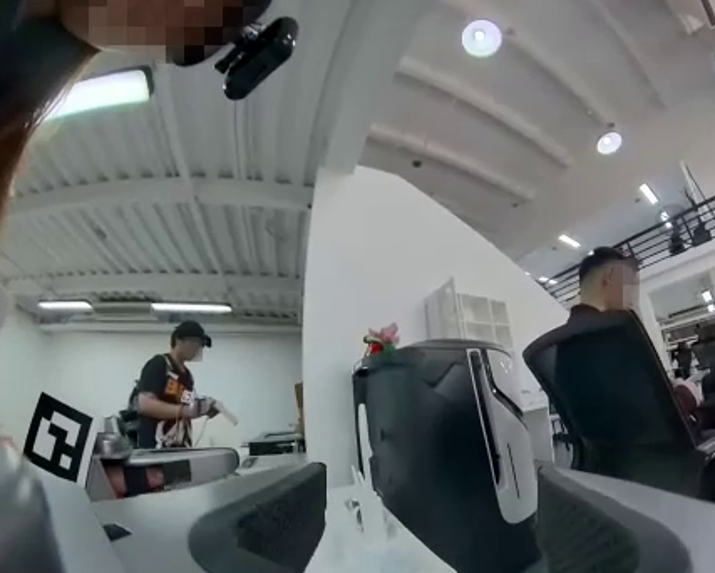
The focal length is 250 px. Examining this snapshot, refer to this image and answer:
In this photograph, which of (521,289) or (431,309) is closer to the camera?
(431,309)

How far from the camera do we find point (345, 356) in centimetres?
135.2

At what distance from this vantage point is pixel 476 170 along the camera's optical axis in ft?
19.202

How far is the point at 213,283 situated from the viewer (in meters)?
3.534

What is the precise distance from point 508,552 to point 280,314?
4613mm

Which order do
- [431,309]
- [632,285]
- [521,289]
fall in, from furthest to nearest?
[521,289] → [431,309] → [632,285]

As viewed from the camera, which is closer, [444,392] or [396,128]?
[444,392]

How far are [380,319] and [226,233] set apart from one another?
6.335 ft

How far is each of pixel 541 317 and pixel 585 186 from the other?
4.539 metres

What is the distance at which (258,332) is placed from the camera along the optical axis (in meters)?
4.464

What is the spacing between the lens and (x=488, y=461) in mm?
734

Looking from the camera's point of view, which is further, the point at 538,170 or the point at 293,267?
the point at 538,170

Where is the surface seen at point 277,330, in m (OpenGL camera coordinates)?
(-1.452, -0.751, -4.565)

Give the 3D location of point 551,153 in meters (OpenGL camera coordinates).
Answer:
(4.536, 3.640, -5.039)

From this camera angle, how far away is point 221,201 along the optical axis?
214.3cm

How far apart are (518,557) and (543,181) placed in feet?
26.879

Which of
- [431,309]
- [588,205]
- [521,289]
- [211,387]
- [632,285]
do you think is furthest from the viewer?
[588,205]

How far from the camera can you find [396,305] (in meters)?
2.588

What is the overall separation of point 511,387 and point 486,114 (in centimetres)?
602.6

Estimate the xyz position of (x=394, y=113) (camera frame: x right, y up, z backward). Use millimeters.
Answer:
(584, 3591, -4929)

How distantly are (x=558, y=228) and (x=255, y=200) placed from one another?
275.84 inches

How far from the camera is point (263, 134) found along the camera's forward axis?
183.8 cm

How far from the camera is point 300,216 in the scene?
267.4 cm
